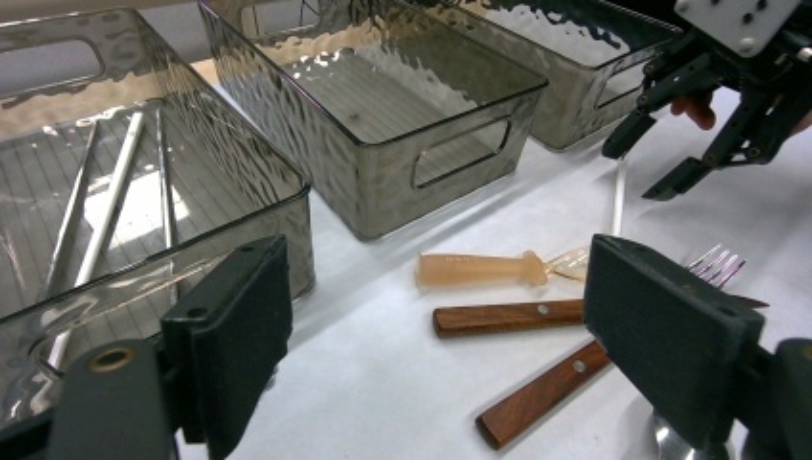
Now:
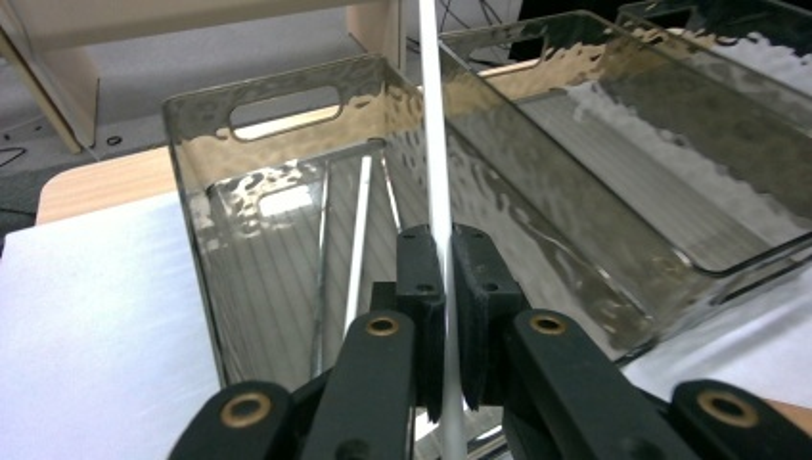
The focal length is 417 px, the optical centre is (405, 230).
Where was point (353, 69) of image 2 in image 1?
[101, 23]
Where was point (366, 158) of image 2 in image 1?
[137, 114]
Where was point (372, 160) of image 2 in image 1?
[144, 115]
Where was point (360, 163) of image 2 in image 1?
[130, 119]
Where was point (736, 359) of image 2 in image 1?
[453, 235]
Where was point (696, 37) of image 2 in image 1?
[466, 2]
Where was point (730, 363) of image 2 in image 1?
[447, 239]
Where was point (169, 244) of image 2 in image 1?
out of view
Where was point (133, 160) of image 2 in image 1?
out of view
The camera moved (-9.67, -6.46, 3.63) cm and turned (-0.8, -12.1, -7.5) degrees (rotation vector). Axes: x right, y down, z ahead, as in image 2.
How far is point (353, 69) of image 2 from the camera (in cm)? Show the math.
Match in image 1: (101, 23)
Lens distortion: small
Without the rotation = (101, 23) rotated by (0.8, 12.1, 7.5) degrees = (243, 10)
Disparity in x = 243 − 353 = -110 px
Pixels from centre = 243 − 405 = -162 px
Depth = (focal length × move right − pixels from centre × move ahead) / disparity = (417 × (-9.67) − (-162) × 3.63) / (-110) = (-4032.39 − (-588.06)) / (-110) = -3444.33 / (-110) = 31.3 cm
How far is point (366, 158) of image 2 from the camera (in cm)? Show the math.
Match in image 1: (137, 114)
Lens distortion: small
Without the rotation = (137, 114) rotated by (0.8, 12.1, 7.5) degrees = (262, 94)
Disparity in x = 262 − 366 = -104 px
Pixels from centre = 262 − 405 = -143 px
Depth = (focal length × move right − pixels from centre × move ahead) / disparity = (417 × (-9.67) − (-143) × 3.63) / (-104) = (-4032.39 − (-519.09)) / (-104) = -3513.3 / (-104) = 33.8 cm
